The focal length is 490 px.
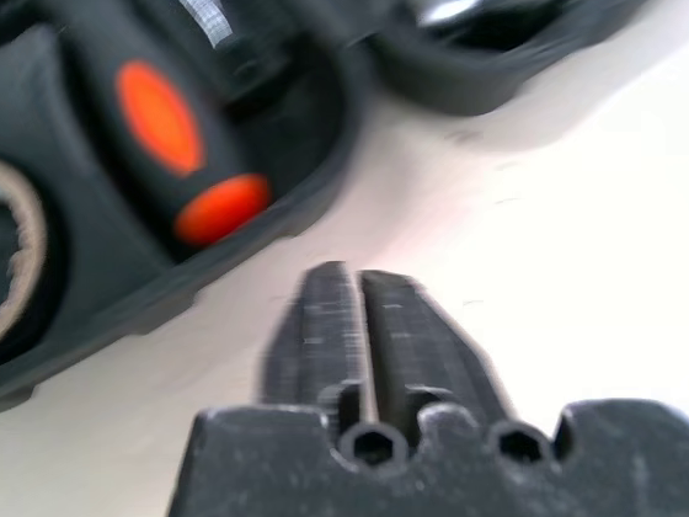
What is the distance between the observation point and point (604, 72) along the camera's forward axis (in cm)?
14.4

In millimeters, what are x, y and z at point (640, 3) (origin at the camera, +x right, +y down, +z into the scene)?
(78, -67, 133)

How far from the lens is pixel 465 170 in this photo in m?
0.14

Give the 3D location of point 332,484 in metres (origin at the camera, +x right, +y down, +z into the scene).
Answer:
(-0.001, 0.021, 0.045)

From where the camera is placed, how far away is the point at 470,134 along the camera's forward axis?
0.467 ft

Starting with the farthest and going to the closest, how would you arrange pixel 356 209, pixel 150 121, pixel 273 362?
pixel 356 209, pixel 150 121, pixel 273 362

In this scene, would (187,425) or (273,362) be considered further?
(187,425)

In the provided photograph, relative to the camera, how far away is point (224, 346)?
0.409 ft

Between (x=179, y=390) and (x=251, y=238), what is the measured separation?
0.159 ft

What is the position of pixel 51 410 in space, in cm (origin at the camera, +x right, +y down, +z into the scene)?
(-7.5, 3.9, 12.1)

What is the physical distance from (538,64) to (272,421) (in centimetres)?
11.3

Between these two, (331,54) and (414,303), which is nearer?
(414,303)

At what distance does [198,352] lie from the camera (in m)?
0.12

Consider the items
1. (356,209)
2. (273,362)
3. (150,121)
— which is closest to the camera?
(273,362)

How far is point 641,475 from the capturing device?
46 millimetres

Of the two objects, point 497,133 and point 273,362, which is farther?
point 497,133

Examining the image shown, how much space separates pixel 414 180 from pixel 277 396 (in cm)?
8.8

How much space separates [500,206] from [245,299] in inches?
2.85

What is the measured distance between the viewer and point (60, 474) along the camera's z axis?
116 millimetres

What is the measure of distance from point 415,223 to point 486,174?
25 mm

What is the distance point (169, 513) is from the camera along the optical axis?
0.138 ft

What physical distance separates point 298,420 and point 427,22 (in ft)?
0.39

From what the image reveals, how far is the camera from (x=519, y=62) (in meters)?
0.12
